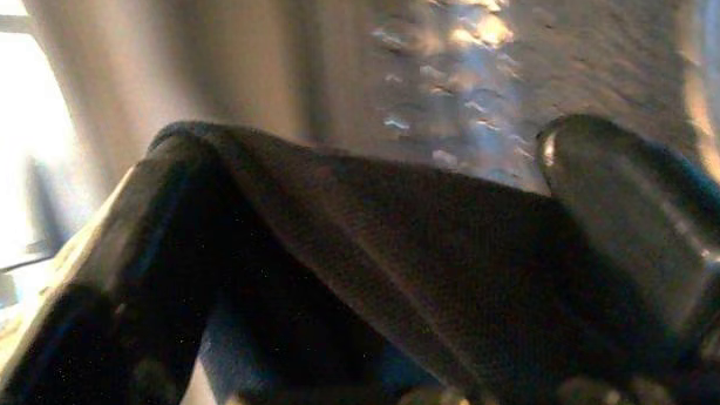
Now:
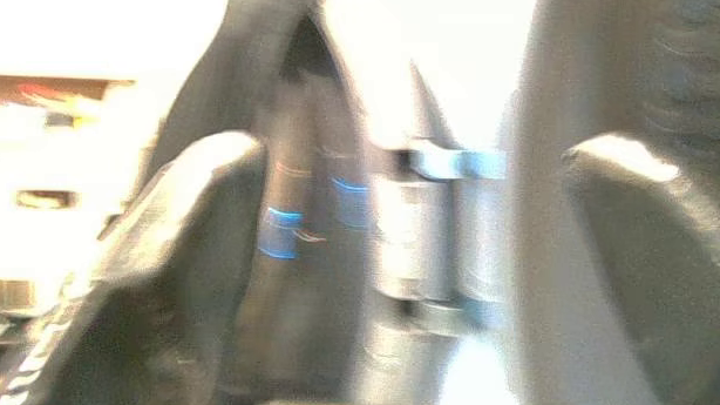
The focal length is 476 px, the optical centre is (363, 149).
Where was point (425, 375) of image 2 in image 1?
out of view
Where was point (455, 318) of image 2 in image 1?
out of view
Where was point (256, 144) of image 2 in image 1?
moved
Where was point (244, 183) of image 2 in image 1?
on the gripper
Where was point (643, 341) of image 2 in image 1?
on the gripper
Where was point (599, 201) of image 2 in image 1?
on the gripper
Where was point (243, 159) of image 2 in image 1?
moved
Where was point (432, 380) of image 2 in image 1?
out of view
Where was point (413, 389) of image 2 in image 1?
out of view
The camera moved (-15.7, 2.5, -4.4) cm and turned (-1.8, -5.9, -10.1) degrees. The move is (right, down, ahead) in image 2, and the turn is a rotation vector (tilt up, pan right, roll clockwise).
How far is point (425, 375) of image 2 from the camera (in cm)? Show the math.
Same point in image 1: out of view, so can't triangulate
Depth ≈ 26.9 cm
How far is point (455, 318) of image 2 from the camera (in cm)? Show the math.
Same point in image 1: out of view, so can't triangulate
Depth ≈ 26.2 cm
